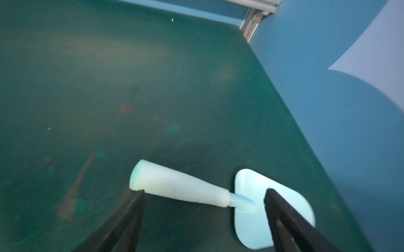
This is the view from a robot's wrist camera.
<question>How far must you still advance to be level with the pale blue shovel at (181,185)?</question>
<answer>about 3.5 centimetres</answer>
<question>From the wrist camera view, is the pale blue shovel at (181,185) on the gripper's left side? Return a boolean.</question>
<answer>true</answer>
